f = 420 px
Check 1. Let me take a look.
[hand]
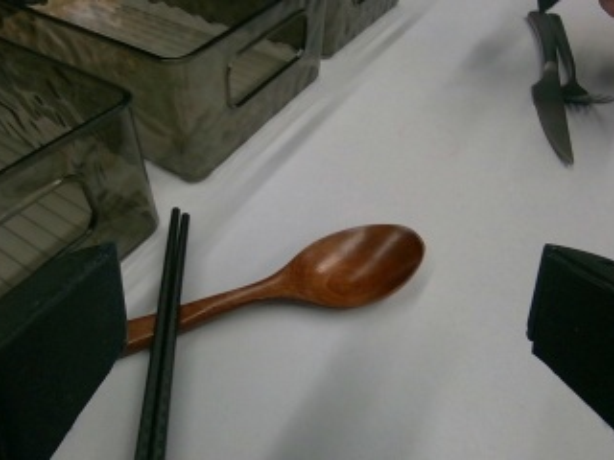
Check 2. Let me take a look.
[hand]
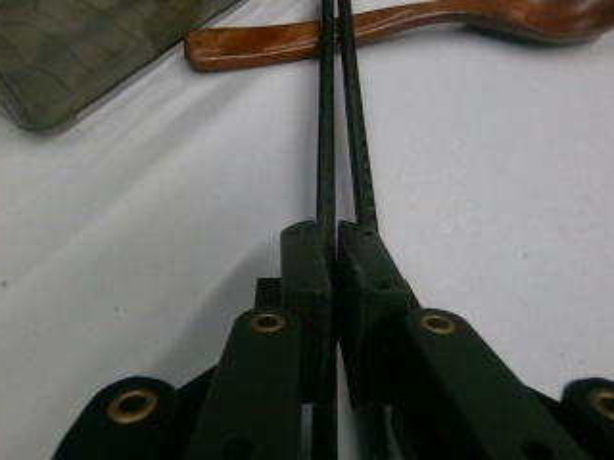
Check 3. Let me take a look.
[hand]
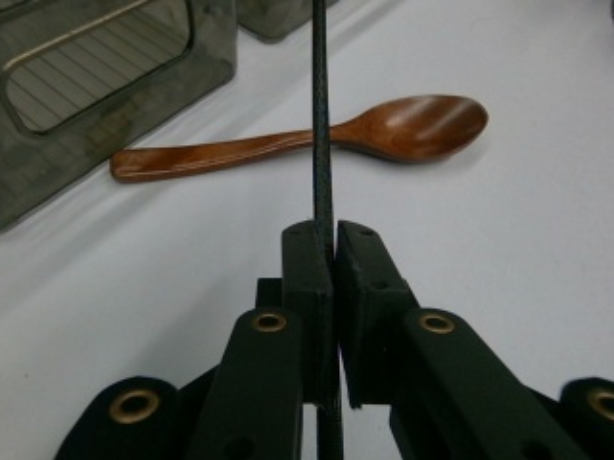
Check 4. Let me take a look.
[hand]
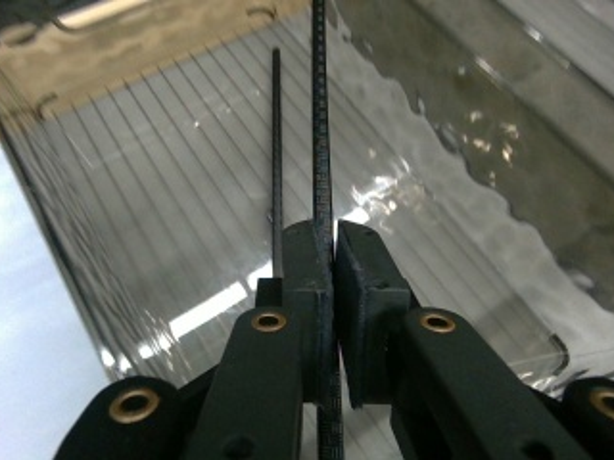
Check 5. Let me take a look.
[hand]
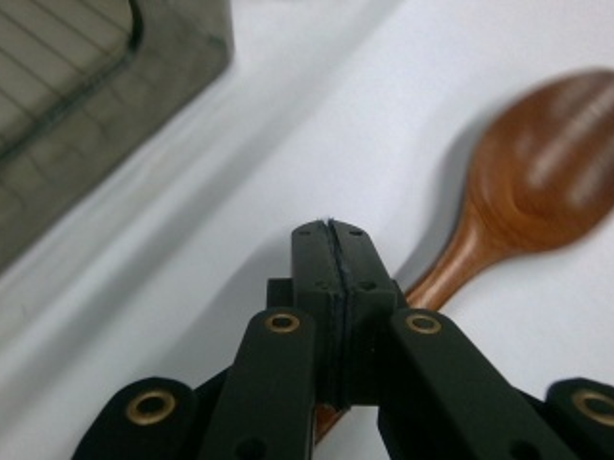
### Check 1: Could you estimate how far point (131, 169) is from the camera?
About 182 millimetres

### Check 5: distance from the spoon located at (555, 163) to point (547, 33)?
About 86 millimetres

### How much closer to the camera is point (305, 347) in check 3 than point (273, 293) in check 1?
112 millimetres

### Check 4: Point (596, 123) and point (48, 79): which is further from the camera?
Point (48, 79)

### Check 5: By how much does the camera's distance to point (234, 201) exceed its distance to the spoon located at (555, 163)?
About 25 millimetres

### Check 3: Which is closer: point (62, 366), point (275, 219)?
Point (62, 366)

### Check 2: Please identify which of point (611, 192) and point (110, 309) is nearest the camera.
Point (110, 309)

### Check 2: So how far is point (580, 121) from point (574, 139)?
About 10 millimetres

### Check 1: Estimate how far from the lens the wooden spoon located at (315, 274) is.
About 194 millimetres

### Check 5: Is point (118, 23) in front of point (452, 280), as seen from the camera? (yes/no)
No

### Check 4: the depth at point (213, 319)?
About 182 millimetres

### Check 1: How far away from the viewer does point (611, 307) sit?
About 72 millimetres

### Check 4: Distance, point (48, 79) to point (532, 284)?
About 265 millimetres

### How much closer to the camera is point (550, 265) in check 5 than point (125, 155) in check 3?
64 millimetres

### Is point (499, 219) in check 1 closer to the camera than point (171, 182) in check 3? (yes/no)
No

